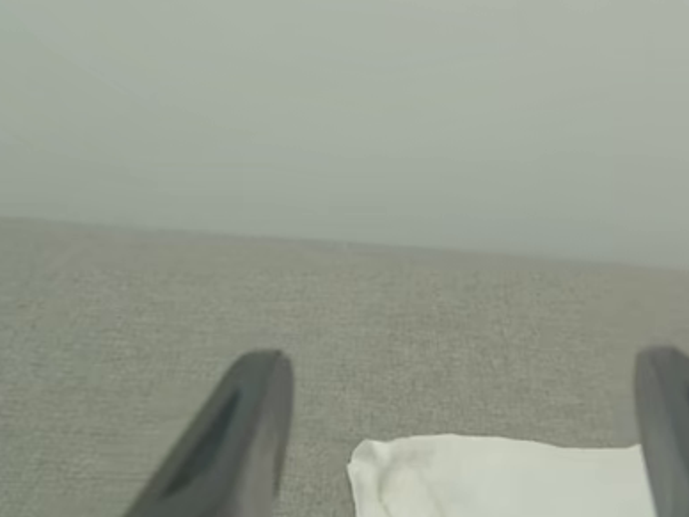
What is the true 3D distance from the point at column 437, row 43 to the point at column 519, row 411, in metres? 0.320 metres
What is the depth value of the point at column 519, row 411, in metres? 0.316 metres
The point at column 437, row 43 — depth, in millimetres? 570 millimetres
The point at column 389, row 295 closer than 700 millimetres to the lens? Yep
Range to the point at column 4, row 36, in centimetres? 59.3 centimetres
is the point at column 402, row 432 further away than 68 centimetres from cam Nope
